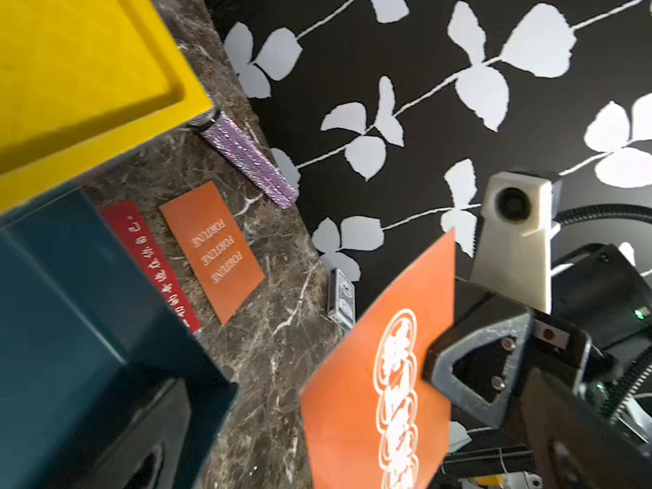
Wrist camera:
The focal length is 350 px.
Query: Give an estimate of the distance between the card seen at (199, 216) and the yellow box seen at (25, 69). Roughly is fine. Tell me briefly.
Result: Best guess: 351 mm.
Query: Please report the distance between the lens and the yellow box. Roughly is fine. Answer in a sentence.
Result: Its depth is about 85 mm.
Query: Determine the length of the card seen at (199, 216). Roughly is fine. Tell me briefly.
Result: Estimated 140 mm.
